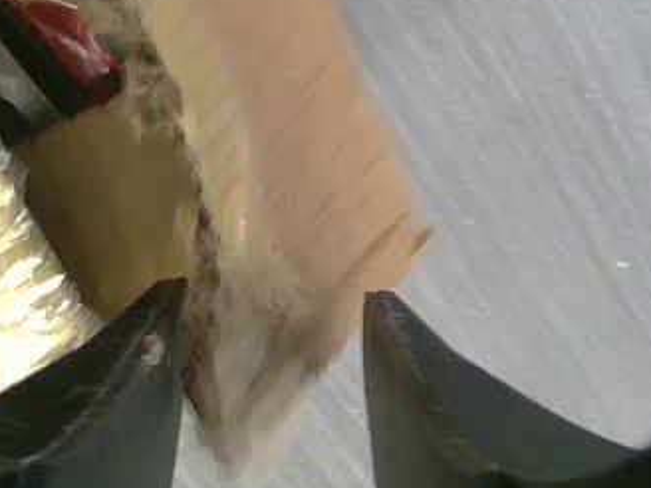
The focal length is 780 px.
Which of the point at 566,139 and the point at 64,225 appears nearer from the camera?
the point at 64,225

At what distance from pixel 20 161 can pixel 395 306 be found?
83 mm

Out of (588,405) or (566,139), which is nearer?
(566,139)

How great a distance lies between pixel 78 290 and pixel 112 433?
0.303 ft

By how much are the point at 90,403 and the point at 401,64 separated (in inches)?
11.13

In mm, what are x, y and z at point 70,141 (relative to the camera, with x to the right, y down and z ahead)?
(-53, -21, 160)

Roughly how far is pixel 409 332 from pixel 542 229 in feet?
0.94

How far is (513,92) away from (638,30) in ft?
0.22

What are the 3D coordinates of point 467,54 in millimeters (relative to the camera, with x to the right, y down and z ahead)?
(64, -86, 353)

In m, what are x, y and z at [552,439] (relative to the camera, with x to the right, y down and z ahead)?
(0.023, 0.020, 0.081)

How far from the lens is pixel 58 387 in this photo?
95 millimetres

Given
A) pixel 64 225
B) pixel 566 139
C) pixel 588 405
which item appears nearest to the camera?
pixel 64 225

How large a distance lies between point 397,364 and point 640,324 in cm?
35.2

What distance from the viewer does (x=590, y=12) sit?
36.0 cm

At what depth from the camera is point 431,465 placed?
0.266ft

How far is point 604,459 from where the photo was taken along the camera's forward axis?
0.240 feet

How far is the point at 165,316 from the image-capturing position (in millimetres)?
128

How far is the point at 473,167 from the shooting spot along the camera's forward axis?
371 millimetres

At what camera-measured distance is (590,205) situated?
1.285ft

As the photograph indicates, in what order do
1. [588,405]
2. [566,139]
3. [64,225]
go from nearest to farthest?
[64,225]
[566,139]
[588,405]

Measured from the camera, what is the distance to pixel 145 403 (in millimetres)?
91

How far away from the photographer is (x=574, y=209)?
39.0 centimetres
